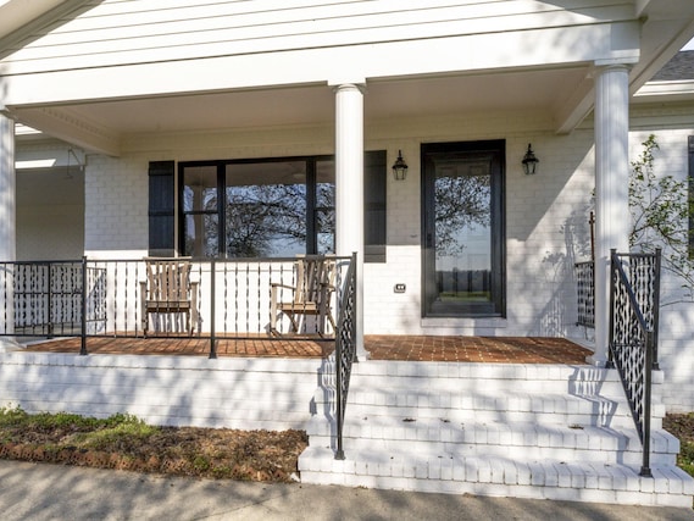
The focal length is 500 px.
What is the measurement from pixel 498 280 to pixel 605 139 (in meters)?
2.18

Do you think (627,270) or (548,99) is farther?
(548,99)

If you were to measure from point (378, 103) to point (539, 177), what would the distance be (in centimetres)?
201

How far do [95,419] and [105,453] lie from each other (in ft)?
3.12

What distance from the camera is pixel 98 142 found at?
609 centimetres

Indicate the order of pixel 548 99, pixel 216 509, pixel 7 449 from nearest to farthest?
pixel 216 509
pixel 7 449
pixel 548 99

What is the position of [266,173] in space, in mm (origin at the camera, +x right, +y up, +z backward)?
(-1001, 1079, -6253)

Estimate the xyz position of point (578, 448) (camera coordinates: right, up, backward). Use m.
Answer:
(1.47, -1.19, -3.17)

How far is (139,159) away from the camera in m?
6.45

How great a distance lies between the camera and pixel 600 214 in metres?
3.87

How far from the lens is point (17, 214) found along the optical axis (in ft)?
35.4

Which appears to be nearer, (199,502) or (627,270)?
(199,502)

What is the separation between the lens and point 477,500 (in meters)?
2.91

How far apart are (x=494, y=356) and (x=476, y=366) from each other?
1.80ft

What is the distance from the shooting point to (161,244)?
627 cm

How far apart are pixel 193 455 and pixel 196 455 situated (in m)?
0.03

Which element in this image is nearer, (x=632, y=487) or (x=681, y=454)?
(x=632, y=487)

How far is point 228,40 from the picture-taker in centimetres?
435

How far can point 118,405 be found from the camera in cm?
431

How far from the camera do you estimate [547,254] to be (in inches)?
221

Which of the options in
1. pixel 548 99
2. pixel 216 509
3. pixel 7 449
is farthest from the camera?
pixel 548 99

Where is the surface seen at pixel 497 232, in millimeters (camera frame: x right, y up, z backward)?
(1719, 322, -5731)

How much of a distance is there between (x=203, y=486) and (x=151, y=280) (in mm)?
2717
